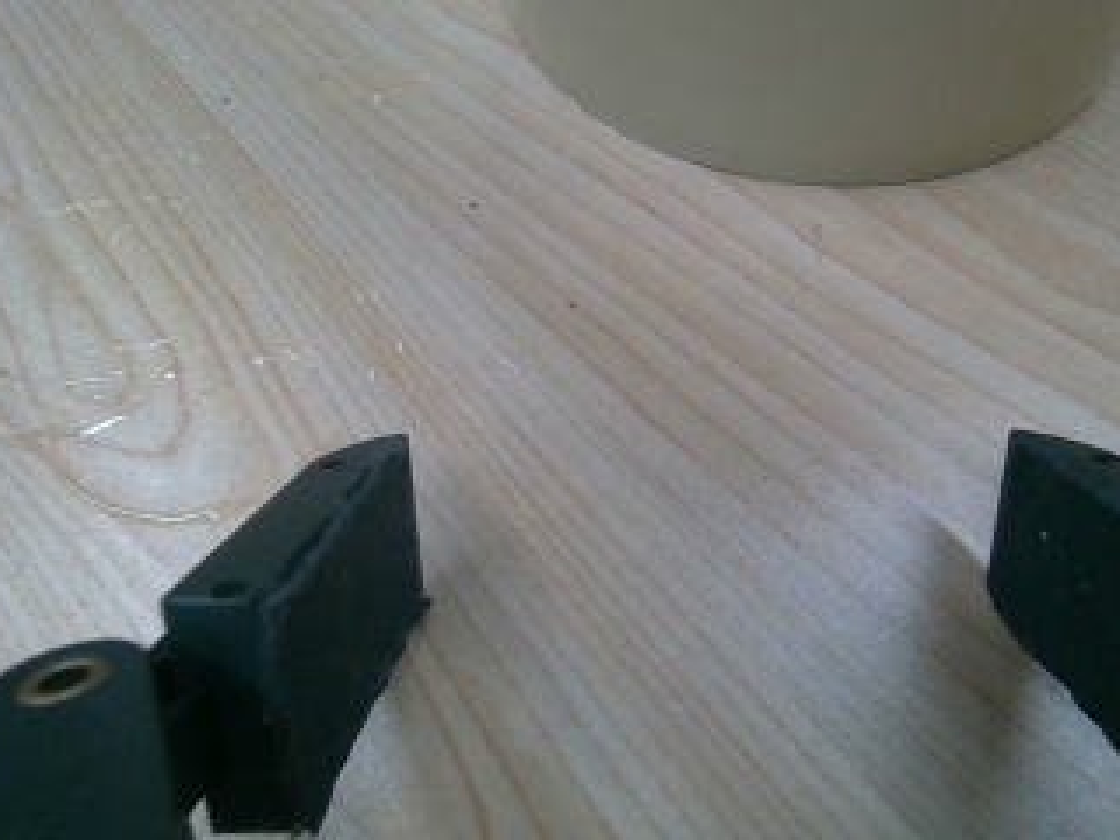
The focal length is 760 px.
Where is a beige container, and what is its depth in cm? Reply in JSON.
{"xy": [824, 92], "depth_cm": 12.2}
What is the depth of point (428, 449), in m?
0.113
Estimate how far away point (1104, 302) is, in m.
0.126
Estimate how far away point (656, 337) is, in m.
0.123
